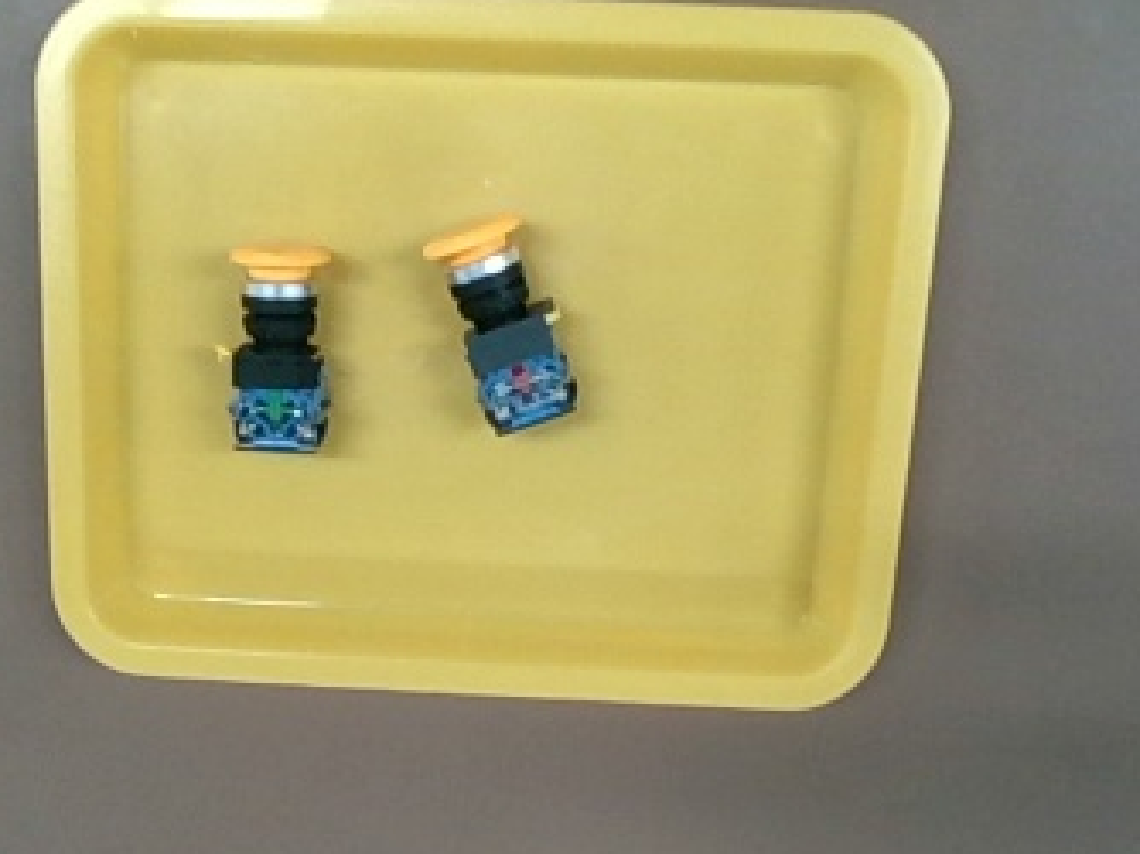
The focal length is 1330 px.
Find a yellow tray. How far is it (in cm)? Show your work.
Position in the image: (721, 172)
Opposite edges: (44, 326), (917, 365)
Span in pixels = √((917 - 44)² + (365 - 326)²) = 874 px
Actual span ≈ 33.2 cm
Distance from the camera = focal length · actual span / span in pixels = 1330 · 33.2 / 874 = 50.5 cm
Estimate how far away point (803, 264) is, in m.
0.512
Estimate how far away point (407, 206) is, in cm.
51.3
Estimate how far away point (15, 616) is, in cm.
56.3
